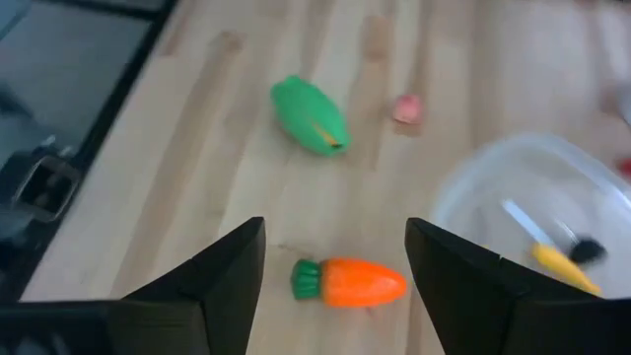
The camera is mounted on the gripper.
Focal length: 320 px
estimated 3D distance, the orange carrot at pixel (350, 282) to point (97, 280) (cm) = 21.4
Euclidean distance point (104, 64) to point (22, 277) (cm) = 23.0
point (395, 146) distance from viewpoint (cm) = 33.2
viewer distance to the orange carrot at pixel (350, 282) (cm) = 24.4
